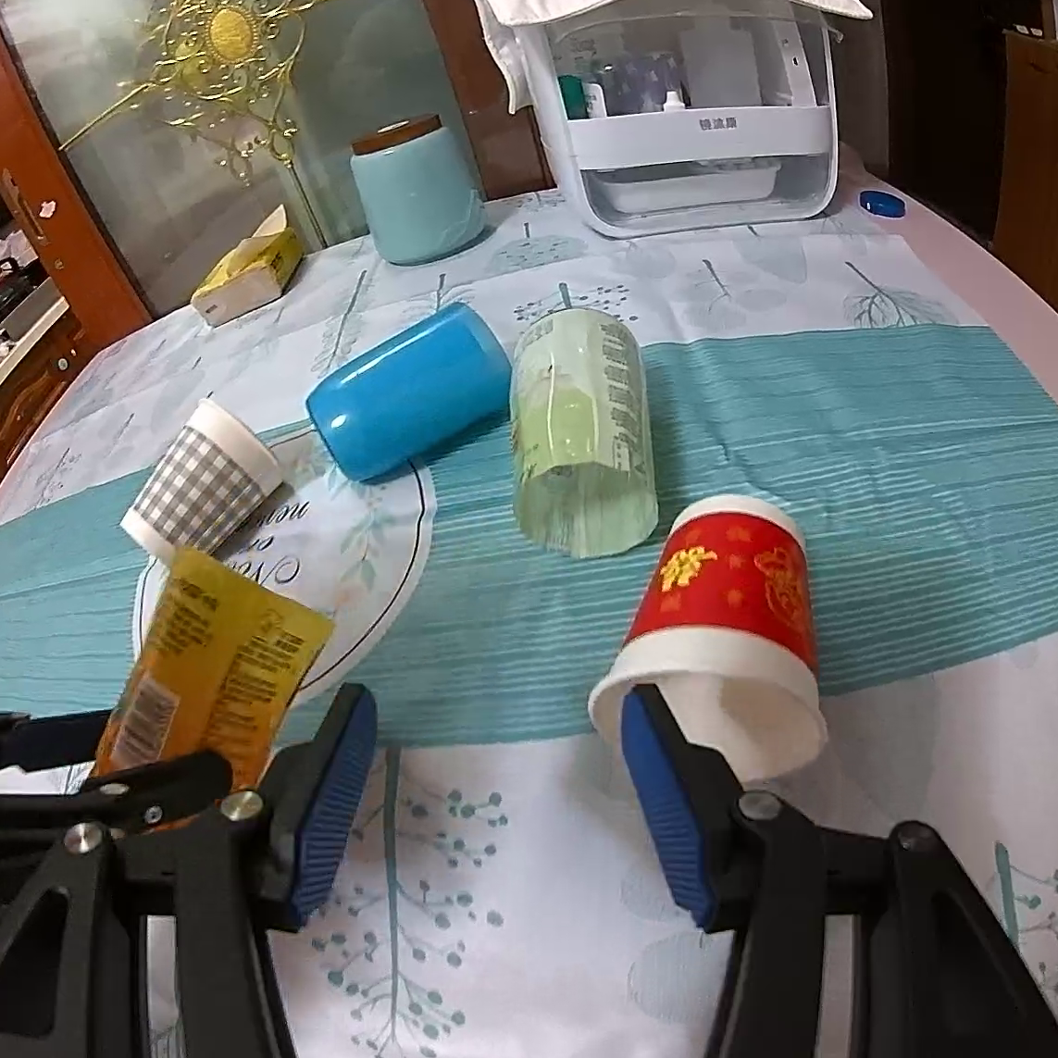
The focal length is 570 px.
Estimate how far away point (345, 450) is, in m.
0.28
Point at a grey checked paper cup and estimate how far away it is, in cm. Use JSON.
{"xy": [210, 480], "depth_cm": 27.3}
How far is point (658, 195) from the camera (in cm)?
39.8
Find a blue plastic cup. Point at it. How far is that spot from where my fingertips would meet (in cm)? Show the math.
Where the fingertips would meet: pixel (503, 704), depth ≈ 12.9 cm
Blue plastic cup: pixel (441, 376), depth ≈ 27.5 cm
Forward = object depth − fingertip depth = 27.5 − 12.9 = 14.6 cm
Right of the fingertips ≈ -2.9 cm
Down from the fingertips ≈ -12.3 cm
Total distance = √(forward² + right² + down²) = √(14.6² + (-2.9)² + (-12.3)²) = 19.3 cm
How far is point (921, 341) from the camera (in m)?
0.28
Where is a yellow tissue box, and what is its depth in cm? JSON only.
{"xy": [252, 275], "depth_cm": 51.7}
